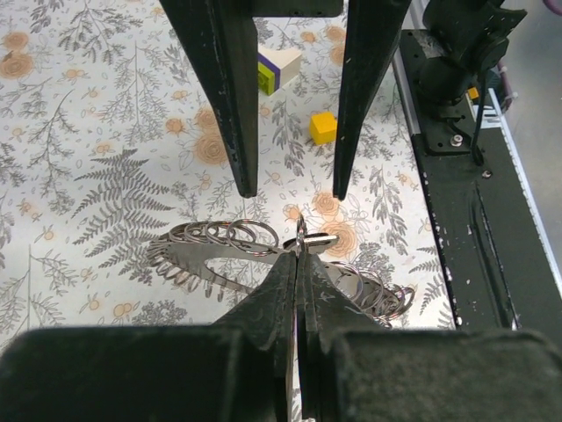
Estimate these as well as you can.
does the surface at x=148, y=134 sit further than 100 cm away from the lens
Nope.
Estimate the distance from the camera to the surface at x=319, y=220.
41 cm.
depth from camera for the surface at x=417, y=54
50 cm.
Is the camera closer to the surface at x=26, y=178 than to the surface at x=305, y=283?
Nope.
